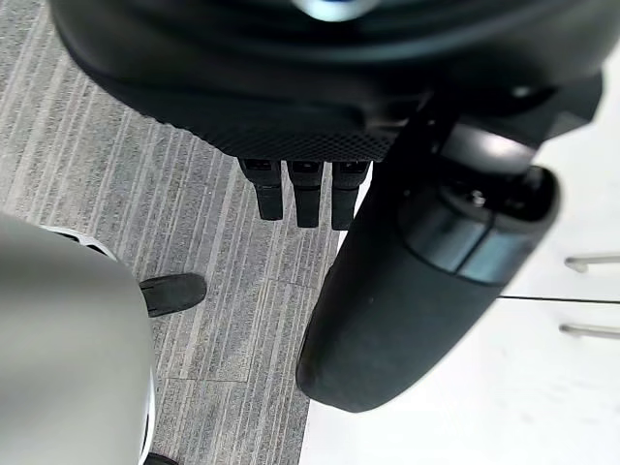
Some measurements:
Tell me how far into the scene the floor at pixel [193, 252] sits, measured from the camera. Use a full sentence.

The floor at pixel [193, 252] appears at a camera distance of 574mm.

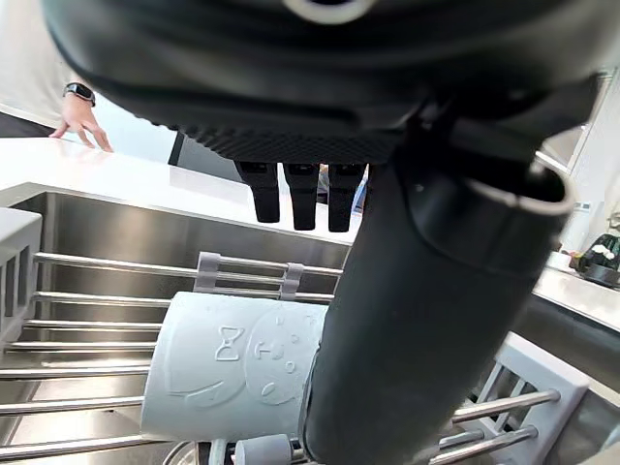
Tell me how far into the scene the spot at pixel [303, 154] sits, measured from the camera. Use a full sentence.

The spot at pixel [303, 154] appears at a camera distance of 76mm.

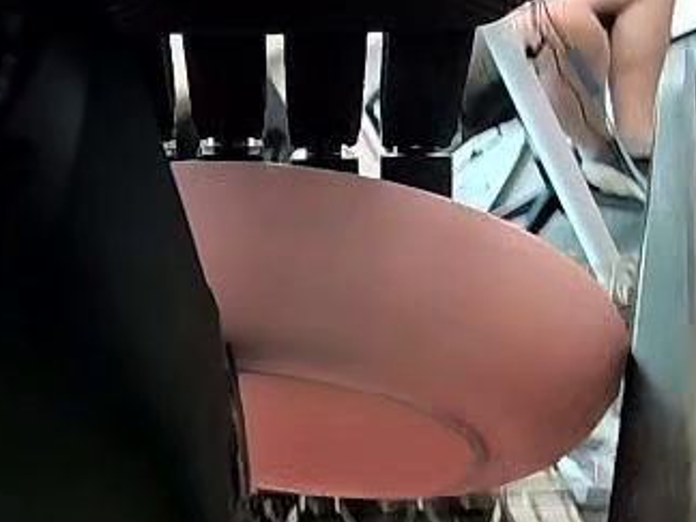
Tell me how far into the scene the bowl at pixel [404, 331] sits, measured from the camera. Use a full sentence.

The bowl at pixel [404, 331] appears at a camera distance of 110mm.

